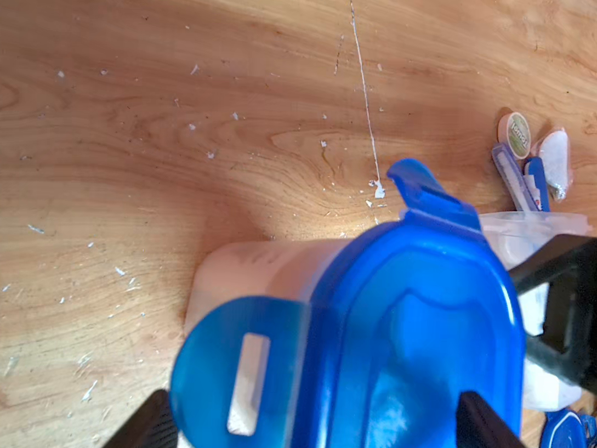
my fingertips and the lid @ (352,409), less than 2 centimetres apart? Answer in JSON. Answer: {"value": true}
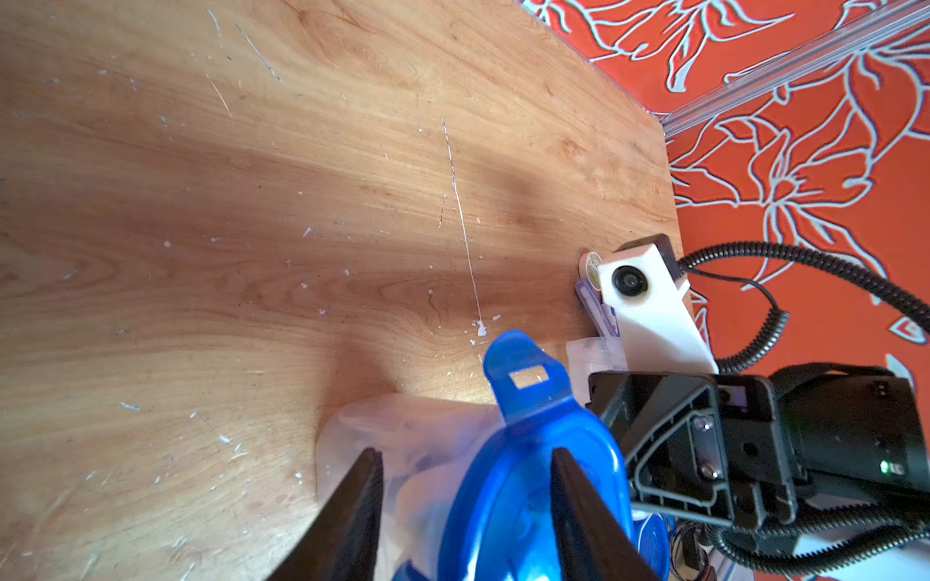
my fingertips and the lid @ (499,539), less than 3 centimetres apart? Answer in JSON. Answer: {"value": true}
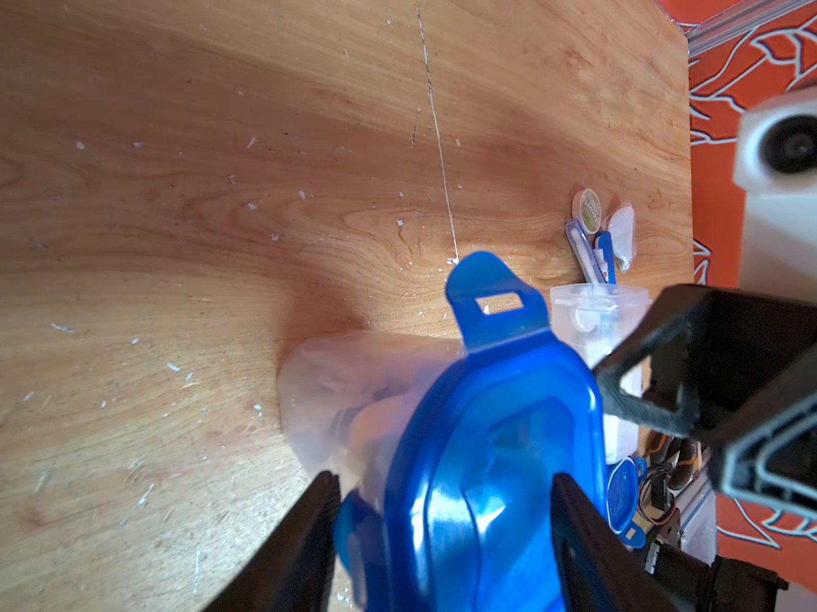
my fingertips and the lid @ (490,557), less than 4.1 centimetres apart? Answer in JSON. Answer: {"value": true}
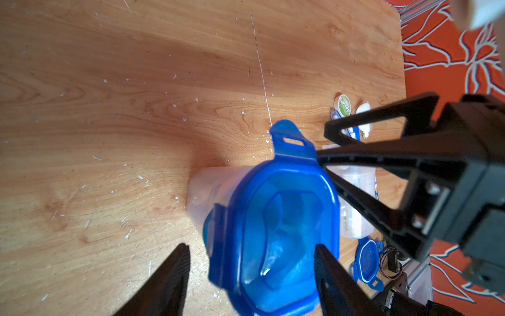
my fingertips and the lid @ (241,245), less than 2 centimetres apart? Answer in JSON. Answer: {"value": true}
